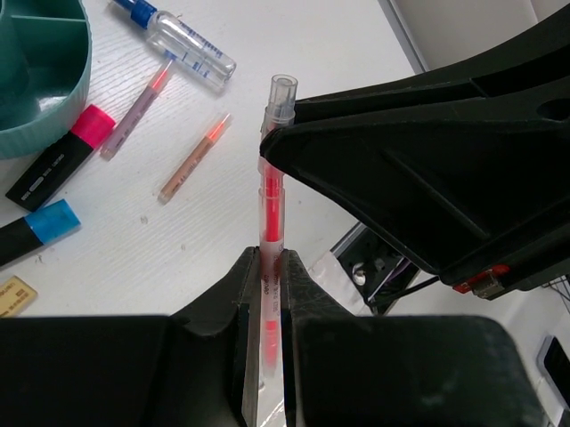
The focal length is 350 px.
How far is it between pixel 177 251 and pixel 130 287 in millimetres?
54

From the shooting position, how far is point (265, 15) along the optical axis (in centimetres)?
42.2

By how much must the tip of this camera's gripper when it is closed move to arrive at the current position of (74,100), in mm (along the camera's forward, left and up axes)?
(94, 145, 99)

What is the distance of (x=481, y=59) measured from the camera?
0.371 ft

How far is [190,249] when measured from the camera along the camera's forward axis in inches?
13.93

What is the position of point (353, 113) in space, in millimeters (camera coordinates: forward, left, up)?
(111, -21, 34)

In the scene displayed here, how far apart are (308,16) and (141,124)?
0.27 metres

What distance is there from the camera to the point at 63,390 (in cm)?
3.0

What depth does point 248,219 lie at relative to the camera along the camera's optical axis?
389 mm

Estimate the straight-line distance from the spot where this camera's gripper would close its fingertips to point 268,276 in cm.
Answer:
1.2

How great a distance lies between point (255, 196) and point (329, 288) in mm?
148

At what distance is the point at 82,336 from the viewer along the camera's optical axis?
0.03m

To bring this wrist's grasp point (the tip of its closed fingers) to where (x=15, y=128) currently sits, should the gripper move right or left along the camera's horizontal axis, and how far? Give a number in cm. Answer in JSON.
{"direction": "left", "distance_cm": 16.2}

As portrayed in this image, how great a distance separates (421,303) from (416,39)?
0.44 metres

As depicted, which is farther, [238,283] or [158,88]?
[158,88]

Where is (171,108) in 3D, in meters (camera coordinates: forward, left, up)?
(0.356, 0.119, 0.113)

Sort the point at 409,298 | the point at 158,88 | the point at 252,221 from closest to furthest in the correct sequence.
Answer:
1. the point at 158,88
2. the point at 252,221
3. the point at 409,298

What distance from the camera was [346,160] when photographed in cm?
11.2

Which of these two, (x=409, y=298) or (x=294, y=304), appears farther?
(x=409, y=298)

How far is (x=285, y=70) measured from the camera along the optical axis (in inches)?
16.93

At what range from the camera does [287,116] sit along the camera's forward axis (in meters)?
0.11

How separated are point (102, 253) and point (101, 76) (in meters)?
0.17

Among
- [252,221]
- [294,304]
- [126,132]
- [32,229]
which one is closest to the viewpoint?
[294,304]

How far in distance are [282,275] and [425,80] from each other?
0.08m

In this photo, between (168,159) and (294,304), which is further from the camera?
(168,159)

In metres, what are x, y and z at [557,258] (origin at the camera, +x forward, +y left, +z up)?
(0.112, -0.087, -0.013)

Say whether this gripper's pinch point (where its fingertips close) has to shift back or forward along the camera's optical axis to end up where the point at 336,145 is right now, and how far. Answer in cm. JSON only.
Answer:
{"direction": "back", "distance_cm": 4.1}
